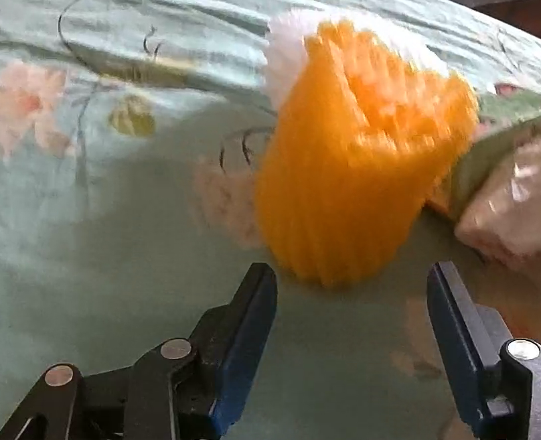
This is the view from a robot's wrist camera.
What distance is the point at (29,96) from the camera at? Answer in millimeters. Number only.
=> 176
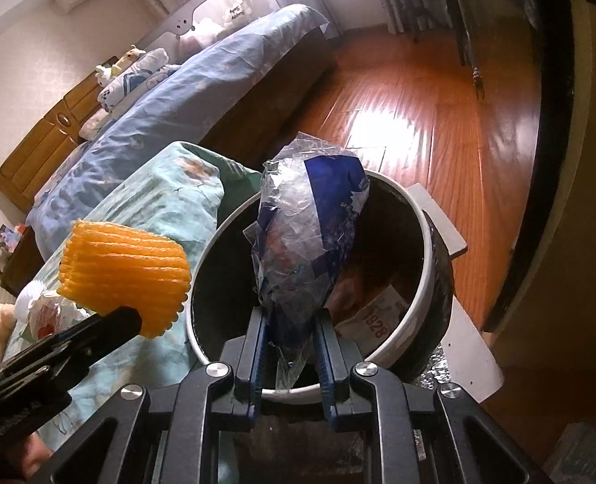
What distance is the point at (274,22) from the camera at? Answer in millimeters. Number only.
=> 1112
